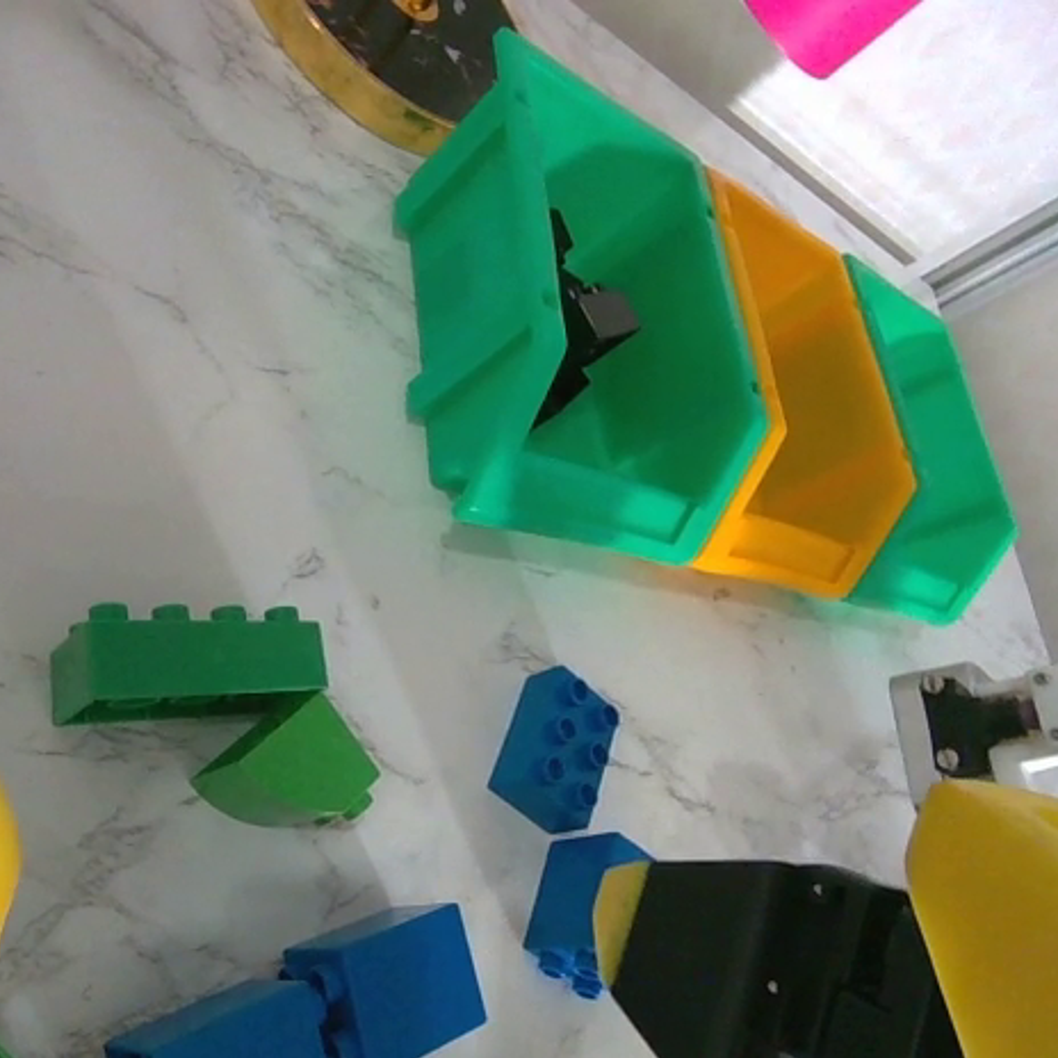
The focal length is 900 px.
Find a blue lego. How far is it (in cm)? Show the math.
Location: (559, 929)
Opposite edges: (555, 977), (607, 835)
Span in the image = sqrt((607 - 555)^2 + (977 - 835)^2) = 151 px
Physical span ≈ 4.8 cm
Distance from the camera = focal length * physical span / span in the image = 900 * 4.8 / 151 = 28.6 cm
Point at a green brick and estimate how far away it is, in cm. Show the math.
Location: (165, 666)
Opposite edges: (50, 666), (321, 652)
Span in the image = sqrt((321 - 50)^2 + (666 - 652)^2) = 271 px
Physical span ≈ 6.8 cm
Distance from the camera = focal length * physical span / span in the image = 900 * 6.8 / 271 = 22.6 cm
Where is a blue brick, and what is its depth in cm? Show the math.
Location: (393, 974)
Opposite edges: (329, 1015), (471, 960)
Span in the image = sqrt((471 - 329)^2 + (1015 - 960)^2) = 152 px
Physical span ≈ 4.1 cm
Distance from the camera = focal length * physical span / span in the image = 900 * 4.1 / 152 = 24.3 cm
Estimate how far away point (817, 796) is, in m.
0.421
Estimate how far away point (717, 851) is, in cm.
36.3
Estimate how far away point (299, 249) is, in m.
0.336
